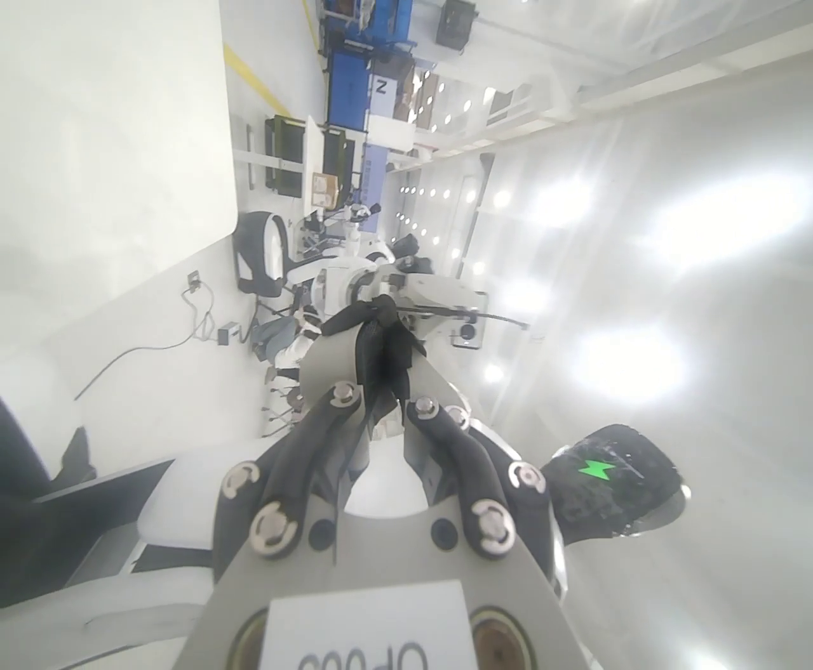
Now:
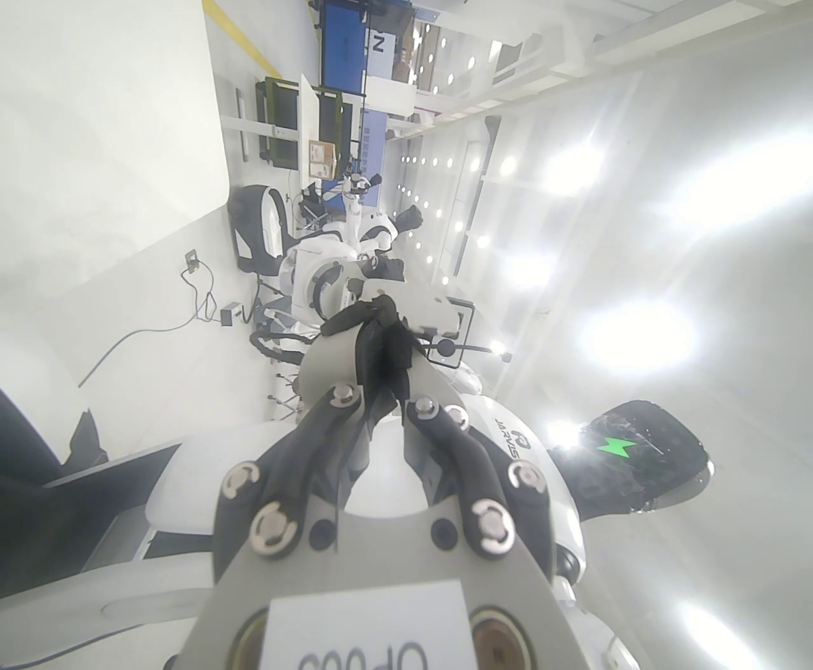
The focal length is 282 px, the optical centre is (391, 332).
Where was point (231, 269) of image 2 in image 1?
[231, 290]
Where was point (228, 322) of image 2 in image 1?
[225, 341]
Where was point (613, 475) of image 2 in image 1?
[594, 498]
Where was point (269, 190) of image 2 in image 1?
[273, 216]
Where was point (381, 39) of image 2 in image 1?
[383, 83]
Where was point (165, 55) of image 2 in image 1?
[190, 109]
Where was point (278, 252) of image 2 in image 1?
[278, 275]
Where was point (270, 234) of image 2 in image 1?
[272, 257]
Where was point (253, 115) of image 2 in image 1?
[261, 149]
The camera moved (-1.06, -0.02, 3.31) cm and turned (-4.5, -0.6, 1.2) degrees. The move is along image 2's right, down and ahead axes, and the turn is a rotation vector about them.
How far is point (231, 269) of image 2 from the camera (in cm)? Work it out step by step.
Same point in image 1: (231, 290)
Lens distortion: small
With the camera's turn undone = (231, 290) rotated by (4.5, 0.6, -1.2) degrees = (232, 271)
Disparity in y = 271 - 269 = 2 px, too small to triangulate
Estimated depth ≈ 222.1 cm
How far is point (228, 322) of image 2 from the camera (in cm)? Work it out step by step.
Same point in image 1: (225, 341)
Lens distortion: small
With the camera's turn undone = (225, 341) rotated by (4.5, 0.6, -1.2) degrees = (229, 322)
Disparity in x = 229 - 228 = 1 px, too small to triangulate
Estimated depth ≈ 212.6 cm
